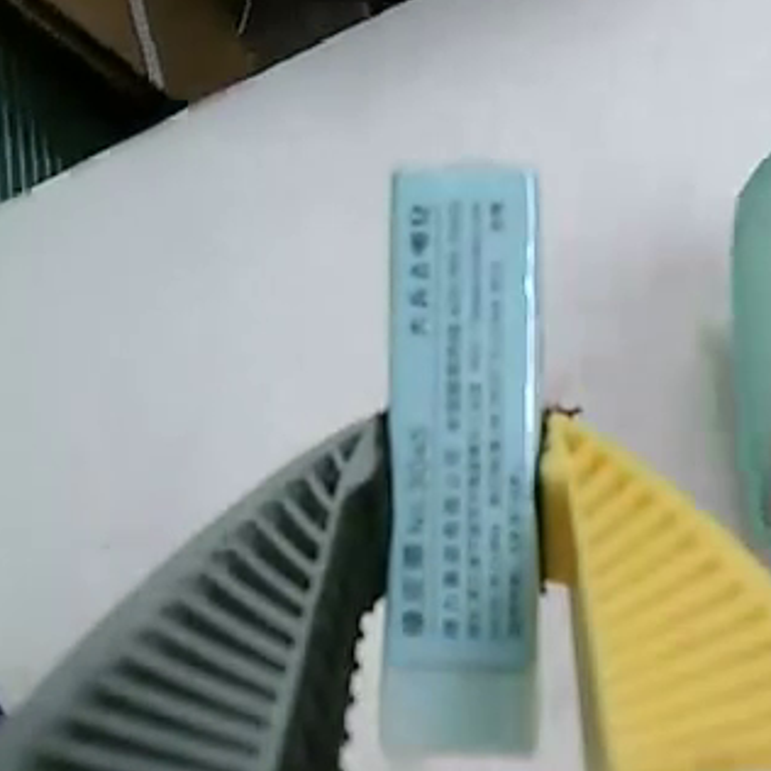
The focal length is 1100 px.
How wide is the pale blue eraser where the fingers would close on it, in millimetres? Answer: About 17 mm.
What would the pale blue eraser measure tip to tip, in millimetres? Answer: Looks like 67 mm.
